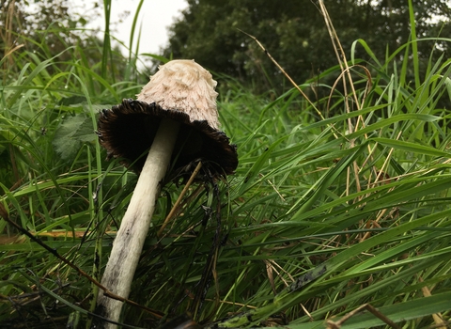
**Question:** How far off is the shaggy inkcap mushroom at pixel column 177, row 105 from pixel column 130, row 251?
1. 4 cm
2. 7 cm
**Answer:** 2

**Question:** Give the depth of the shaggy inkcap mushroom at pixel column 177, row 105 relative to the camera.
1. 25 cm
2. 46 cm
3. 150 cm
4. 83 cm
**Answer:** 1

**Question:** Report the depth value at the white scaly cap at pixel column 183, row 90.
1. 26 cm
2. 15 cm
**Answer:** 1

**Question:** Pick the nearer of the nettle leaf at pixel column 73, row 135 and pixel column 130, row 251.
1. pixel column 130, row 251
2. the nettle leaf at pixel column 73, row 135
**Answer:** 1

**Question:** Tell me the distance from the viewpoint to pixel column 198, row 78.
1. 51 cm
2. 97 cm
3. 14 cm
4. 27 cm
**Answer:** 4

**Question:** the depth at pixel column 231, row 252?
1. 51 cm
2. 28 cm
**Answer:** 2

